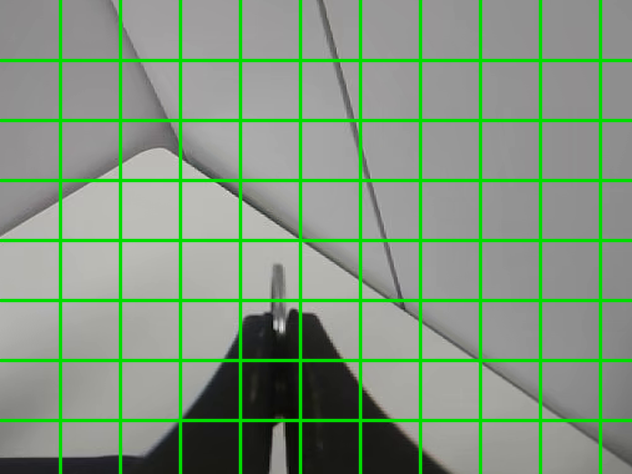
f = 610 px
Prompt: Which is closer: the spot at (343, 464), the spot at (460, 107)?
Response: I'd say the spot at (343, 464).

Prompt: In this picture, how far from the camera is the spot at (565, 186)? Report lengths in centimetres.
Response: Close to 22 centimeters.

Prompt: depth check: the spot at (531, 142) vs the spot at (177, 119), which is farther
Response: The spot at (177, 119) is farther.

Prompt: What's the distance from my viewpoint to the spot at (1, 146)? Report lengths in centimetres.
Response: Close to 61 centimeters.

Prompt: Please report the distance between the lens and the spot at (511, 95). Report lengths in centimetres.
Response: I'd estimate 21 centimeters.

